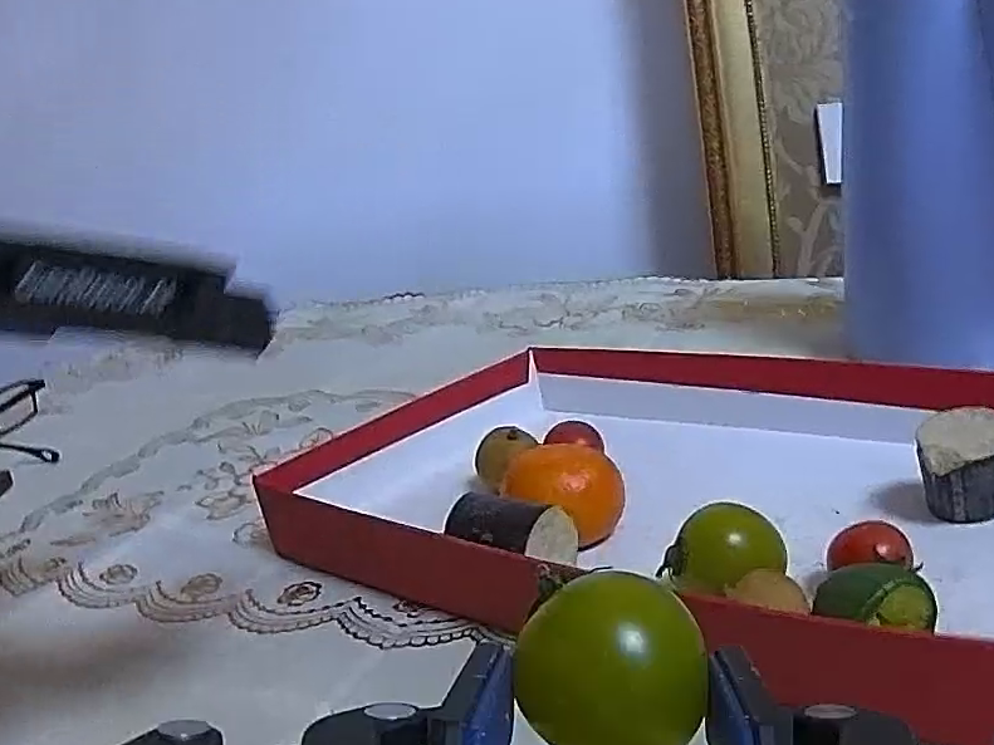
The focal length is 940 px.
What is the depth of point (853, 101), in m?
0.484
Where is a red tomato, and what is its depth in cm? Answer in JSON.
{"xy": [886, 538], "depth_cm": 27.6}
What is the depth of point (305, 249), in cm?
119.4
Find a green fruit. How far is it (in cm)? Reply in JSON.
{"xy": [615, 657], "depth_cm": 12.7}
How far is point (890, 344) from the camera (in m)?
0.497
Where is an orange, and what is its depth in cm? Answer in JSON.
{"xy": [579, 481], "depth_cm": 33.4}
